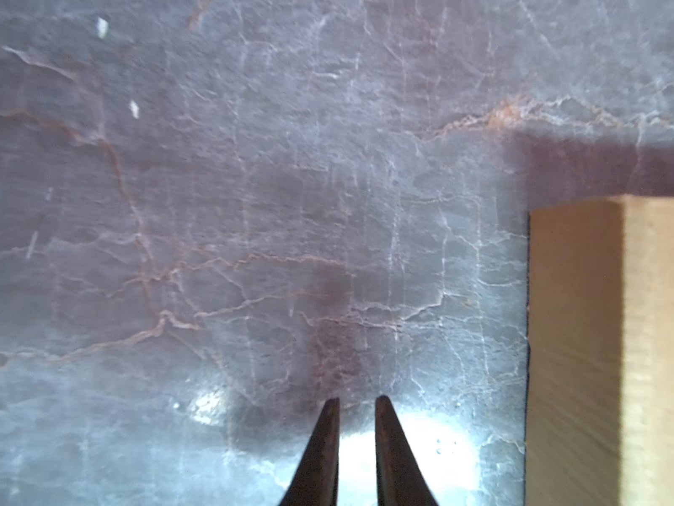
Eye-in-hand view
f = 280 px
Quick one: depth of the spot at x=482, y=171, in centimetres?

Approximately 11.2 cm.

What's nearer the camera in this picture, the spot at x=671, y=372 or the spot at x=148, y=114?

The spot at x=671, y=372 is closer to the camera.

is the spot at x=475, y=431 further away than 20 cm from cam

nope

